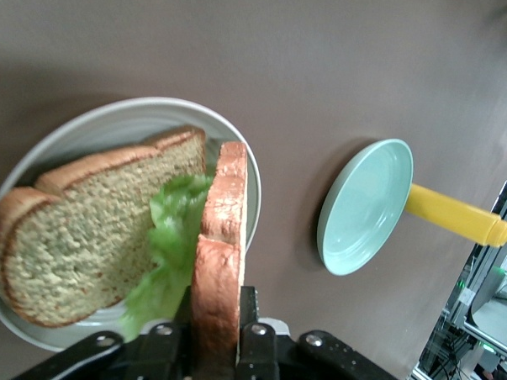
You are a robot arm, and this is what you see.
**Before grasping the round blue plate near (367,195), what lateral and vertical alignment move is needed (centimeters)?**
18.9 right, 1.7 up

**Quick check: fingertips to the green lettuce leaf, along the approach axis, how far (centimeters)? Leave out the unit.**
5.6

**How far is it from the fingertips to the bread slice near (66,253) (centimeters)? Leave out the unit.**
9.7

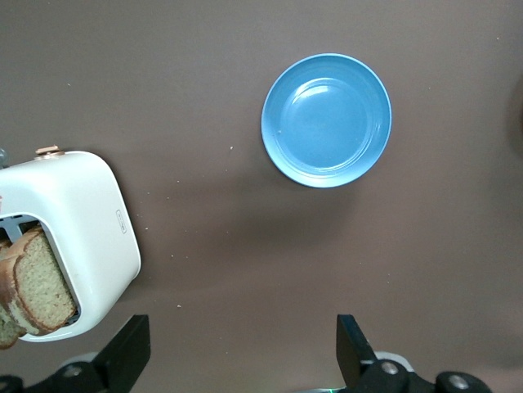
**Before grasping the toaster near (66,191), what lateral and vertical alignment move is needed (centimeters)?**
22.7 left, 5.3 up

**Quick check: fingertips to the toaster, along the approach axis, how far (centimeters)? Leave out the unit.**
21.7

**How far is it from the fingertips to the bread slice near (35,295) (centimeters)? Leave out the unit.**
29.2

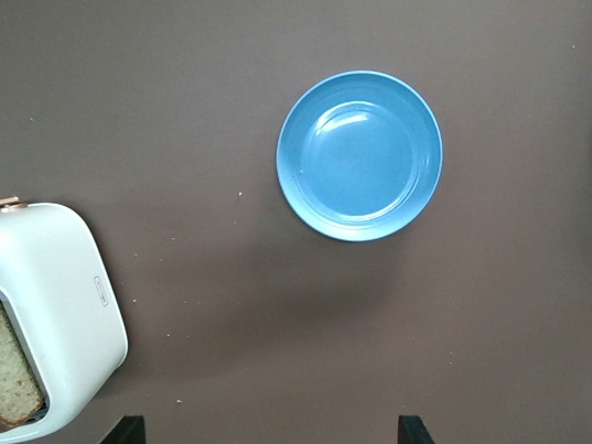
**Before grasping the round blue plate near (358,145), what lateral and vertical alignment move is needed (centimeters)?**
8.1 right, 17.1 up

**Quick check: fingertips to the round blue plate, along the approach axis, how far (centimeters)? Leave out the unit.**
37.2

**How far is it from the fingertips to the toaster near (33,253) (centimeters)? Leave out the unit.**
35.2

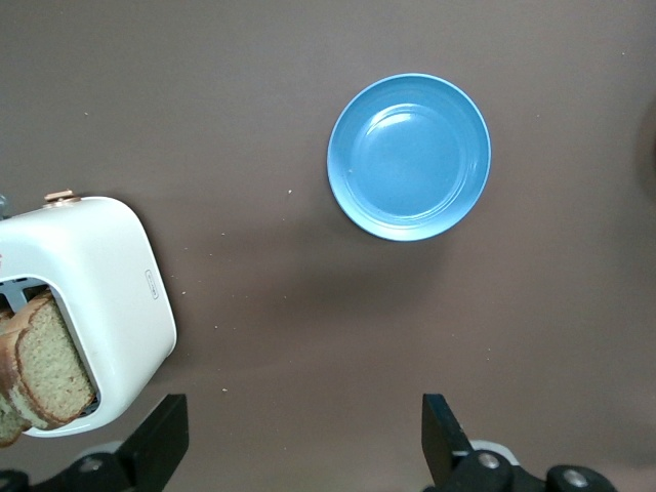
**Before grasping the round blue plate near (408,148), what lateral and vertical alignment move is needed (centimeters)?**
10.5 right, 16.0 up

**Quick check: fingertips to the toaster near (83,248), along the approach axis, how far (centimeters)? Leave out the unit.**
21.7

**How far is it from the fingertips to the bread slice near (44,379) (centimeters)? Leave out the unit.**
29.2

